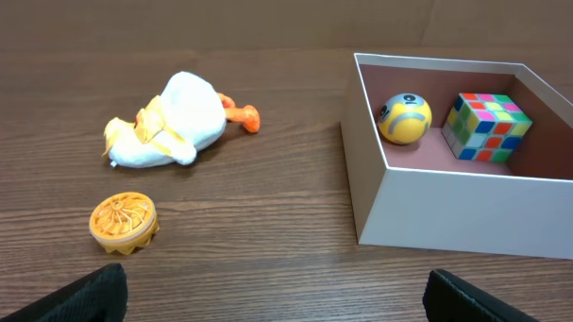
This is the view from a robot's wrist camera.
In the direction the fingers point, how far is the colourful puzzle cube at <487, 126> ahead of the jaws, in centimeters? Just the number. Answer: 24.1
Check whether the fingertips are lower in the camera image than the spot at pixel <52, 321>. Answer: no
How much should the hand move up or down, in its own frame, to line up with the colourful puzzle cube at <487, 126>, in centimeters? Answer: down: 2.7
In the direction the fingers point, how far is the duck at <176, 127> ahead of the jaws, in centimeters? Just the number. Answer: 22.0
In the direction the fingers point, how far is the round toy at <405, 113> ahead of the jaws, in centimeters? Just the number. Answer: 25.7
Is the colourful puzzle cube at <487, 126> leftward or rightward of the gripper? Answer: right
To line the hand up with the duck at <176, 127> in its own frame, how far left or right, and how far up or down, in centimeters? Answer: left: 9.9, down: 2.2
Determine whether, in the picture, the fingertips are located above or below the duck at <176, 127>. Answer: below
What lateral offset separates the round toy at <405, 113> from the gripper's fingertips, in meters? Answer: right: 0.139
